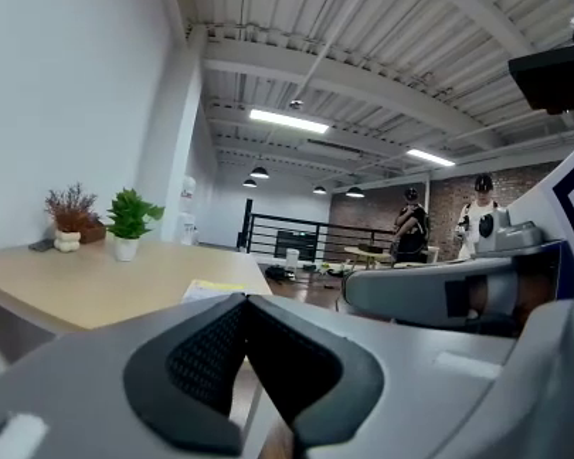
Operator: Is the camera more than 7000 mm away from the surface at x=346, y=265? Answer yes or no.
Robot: no
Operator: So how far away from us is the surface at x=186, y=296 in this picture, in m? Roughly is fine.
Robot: ~0.56 m
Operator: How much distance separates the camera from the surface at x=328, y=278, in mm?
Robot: ~4007 mm
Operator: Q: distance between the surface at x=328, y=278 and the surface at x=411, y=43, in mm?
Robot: ~3703 mm
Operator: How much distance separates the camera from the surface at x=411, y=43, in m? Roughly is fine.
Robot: ~1.69 m
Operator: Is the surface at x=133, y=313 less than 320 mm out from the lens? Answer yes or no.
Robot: no
